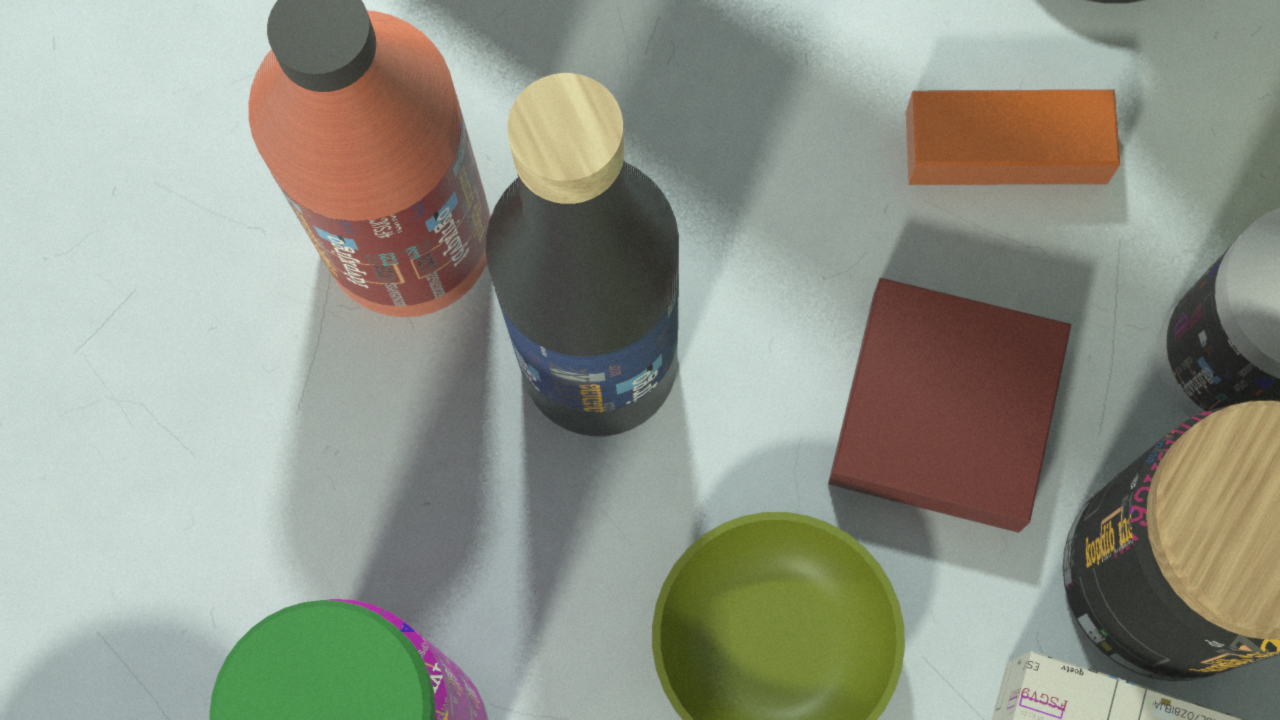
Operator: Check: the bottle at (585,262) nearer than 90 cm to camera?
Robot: yes
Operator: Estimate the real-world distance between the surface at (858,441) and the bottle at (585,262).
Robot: around 17.7 cm
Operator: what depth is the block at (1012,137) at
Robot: around 68.0 cm
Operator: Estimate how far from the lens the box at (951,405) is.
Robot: around 65.3 cm
